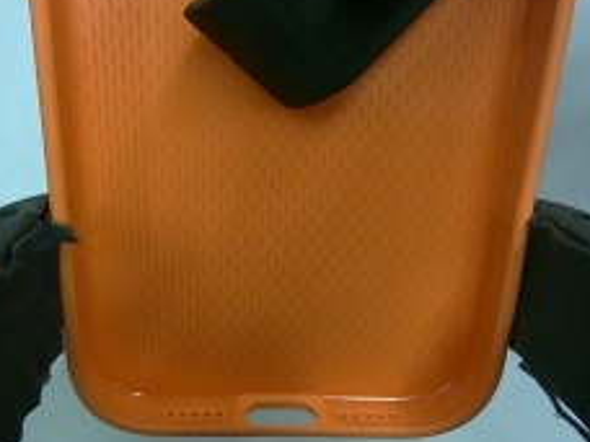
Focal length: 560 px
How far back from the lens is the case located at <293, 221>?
9.0 cm

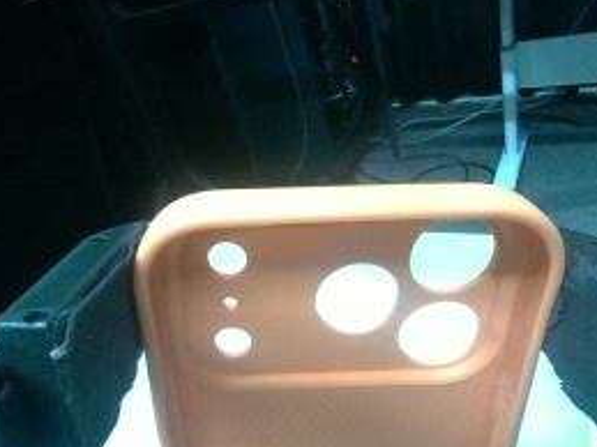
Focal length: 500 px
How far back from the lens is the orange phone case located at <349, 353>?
9.6 cm

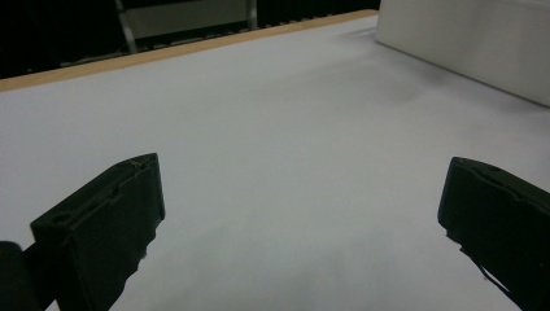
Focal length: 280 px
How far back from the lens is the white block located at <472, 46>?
34.1 cm

